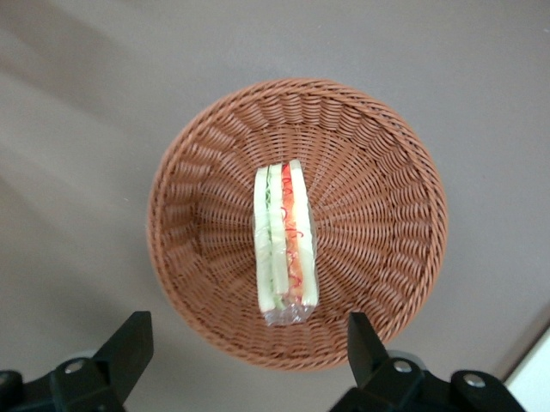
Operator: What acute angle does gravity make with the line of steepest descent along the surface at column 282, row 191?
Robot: 47°
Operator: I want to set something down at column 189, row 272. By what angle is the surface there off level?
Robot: 59°
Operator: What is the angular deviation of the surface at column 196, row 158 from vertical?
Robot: 27°
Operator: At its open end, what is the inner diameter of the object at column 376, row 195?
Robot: 10.7 in
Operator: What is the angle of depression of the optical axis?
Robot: 82°
